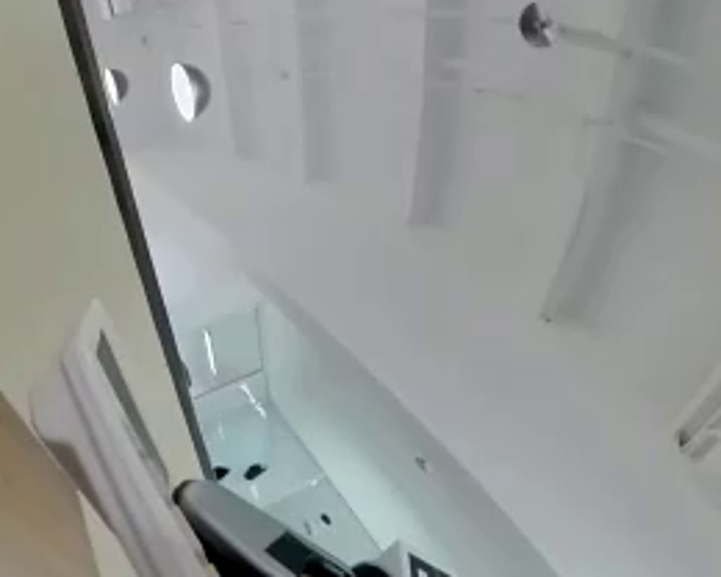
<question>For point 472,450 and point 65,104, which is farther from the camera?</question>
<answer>point 472,450</answer>
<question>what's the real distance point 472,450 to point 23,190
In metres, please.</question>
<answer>~2.62 m</answer>
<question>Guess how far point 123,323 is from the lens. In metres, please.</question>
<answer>~0.53 m</answer>
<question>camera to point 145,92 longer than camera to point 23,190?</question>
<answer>yes</answer>
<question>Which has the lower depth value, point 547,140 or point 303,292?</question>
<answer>point 547,140</answer>
